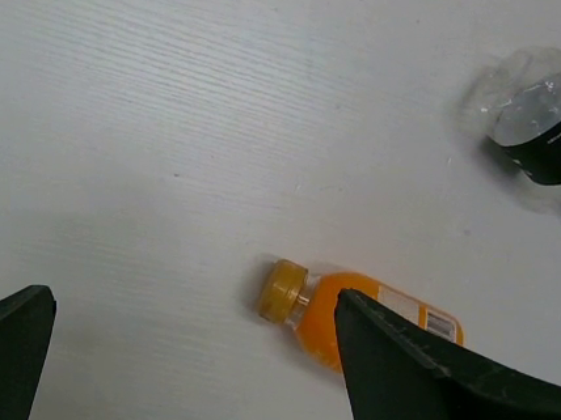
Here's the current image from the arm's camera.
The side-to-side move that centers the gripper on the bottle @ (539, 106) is 8.2 in right.
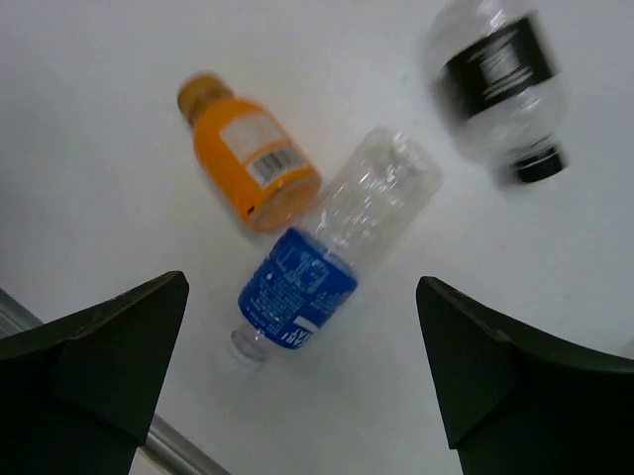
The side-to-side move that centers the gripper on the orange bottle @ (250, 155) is 1.5 in left.
